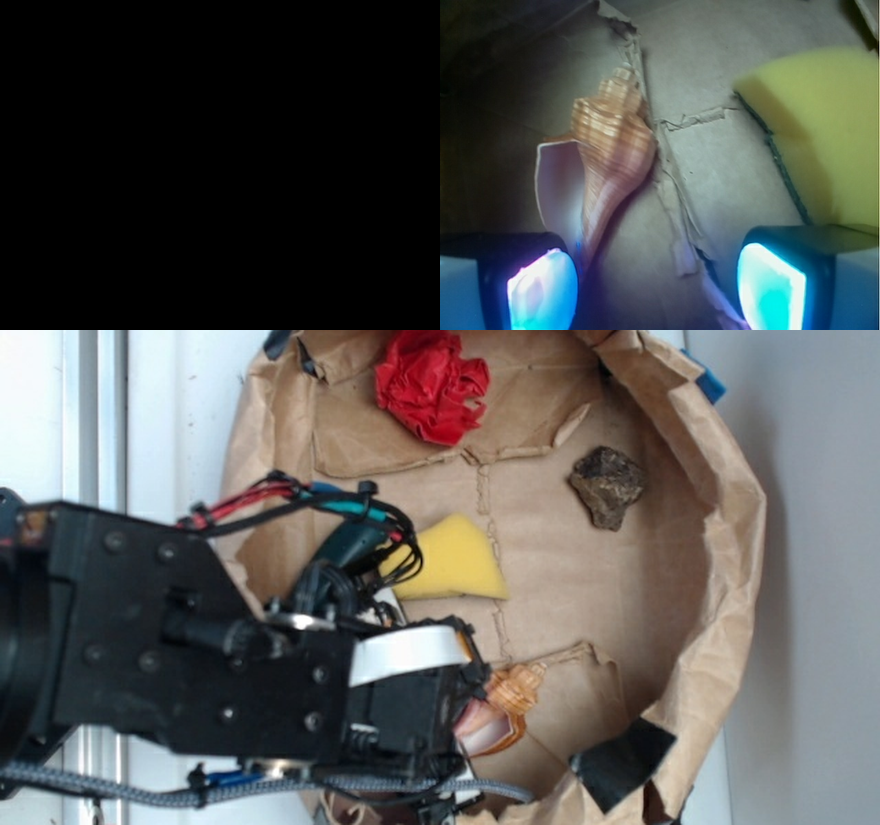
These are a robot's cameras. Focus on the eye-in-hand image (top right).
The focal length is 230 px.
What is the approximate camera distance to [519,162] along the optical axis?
0.305 ft

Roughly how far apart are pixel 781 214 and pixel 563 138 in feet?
0.242

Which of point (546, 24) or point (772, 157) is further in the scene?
point (546, 24)

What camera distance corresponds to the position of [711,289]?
0.235 feet

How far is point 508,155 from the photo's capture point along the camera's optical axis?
9.4cm

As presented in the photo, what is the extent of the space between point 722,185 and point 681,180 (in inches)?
0.57

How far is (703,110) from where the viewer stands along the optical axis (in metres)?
0.088

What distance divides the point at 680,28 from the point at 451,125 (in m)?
0.115

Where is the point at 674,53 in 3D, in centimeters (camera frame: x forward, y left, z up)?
(9.6, -1.1, 4.9)

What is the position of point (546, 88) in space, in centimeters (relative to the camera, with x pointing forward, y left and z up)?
(9.7, 4.5, 3.5)

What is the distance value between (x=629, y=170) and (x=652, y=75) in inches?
1.99

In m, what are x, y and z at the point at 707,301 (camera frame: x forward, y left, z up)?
(0.071, -0.019, -0.043)

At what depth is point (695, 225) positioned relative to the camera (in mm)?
78

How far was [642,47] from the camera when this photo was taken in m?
0.098

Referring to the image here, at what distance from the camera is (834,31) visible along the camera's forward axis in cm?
8.9

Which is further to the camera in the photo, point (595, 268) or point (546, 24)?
point (546, 24)

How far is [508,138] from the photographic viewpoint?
9.6 centimetres

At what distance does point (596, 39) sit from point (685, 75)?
0.041 metres

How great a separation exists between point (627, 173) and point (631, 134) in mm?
11

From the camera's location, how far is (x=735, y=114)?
86mm
